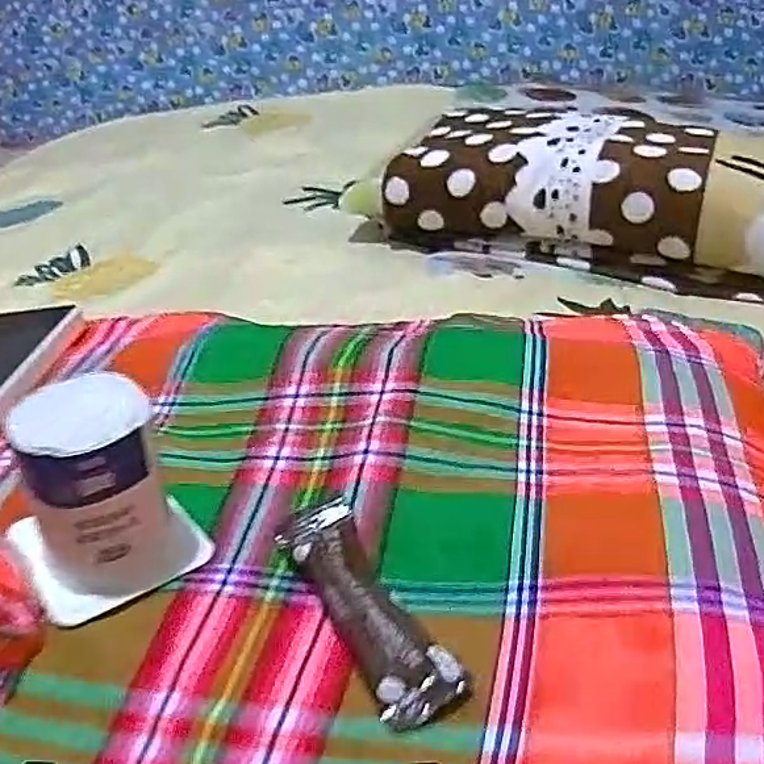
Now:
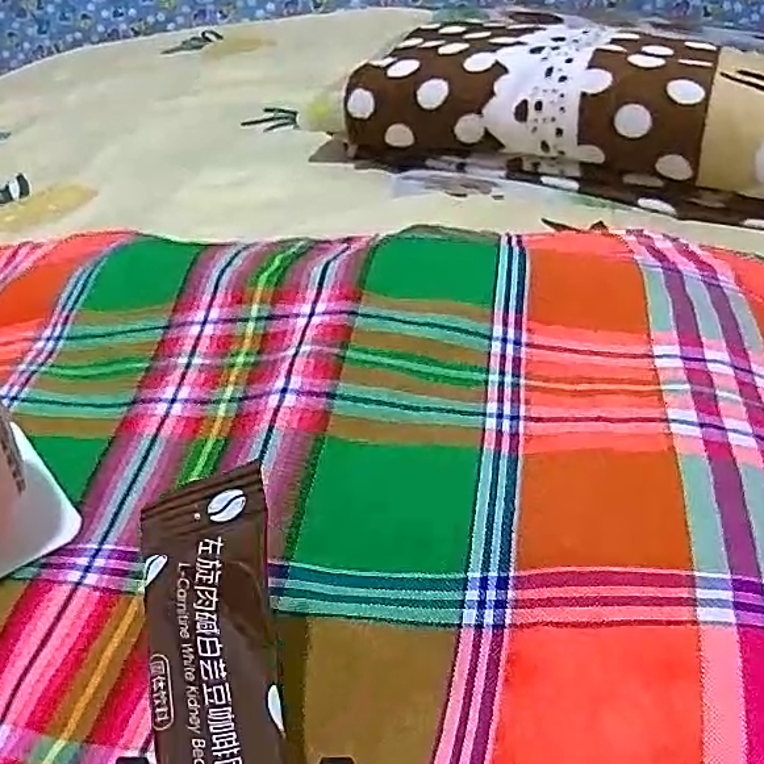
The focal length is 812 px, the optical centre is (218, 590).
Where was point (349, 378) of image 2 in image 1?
[415, 442]
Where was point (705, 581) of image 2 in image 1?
[677, 583]
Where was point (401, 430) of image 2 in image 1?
[456, 481]
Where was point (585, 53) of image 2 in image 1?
[596, 143]
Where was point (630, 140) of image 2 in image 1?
[635, 224]
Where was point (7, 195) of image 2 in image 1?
[69, 263]
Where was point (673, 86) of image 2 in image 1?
[674, 174]
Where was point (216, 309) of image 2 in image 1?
[305, 385]
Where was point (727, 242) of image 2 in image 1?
[719, 315]
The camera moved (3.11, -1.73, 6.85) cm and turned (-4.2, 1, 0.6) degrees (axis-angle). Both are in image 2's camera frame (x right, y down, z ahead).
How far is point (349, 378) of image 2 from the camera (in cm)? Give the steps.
Same point in image 1: (415, 442)
Lens distortion: too large to triangulate
Estimated depth: about 22.7 cm
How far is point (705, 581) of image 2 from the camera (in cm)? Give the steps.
Same point in image 1: (677, 583)
Lens distortion: too large to triangulate
Estimated depth: about 15.6 cm
